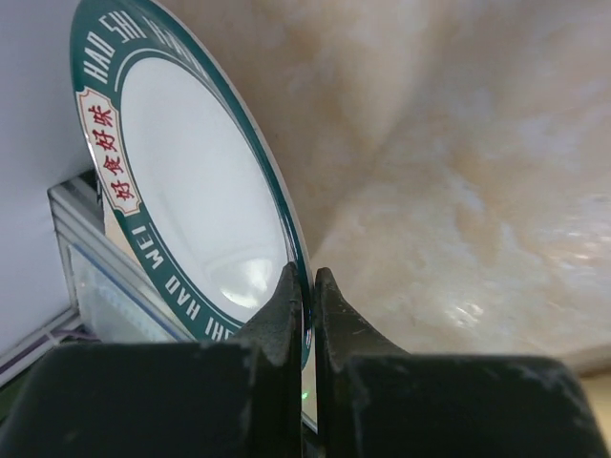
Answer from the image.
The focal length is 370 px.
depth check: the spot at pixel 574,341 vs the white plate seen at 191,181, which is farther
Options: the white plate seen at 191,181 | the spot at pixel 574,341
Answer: the white plate seen at 191,181
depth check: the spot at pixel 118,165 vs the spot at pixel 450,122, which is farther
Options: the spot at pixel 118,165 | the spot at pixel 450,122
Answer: the spot at pixel 118,165
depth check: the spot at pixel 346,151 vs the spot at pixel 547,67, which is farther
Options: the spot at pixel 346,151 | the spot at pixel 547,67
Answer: the spot at pixel 346,151
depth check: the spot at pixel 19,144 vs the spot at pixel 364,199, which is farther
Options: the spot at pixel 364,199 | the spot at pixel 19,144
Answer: the spot at pixel 19,144
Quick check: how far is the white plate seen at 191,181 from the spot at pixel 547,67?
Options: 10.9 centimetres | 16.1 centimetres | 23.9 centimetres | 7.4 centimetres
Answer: 16.1 centimetres
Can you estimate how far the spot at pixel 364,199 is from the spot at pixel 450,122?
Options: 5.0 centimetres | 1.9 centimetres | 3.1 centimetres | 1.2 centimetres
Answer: 5.0 centimetres
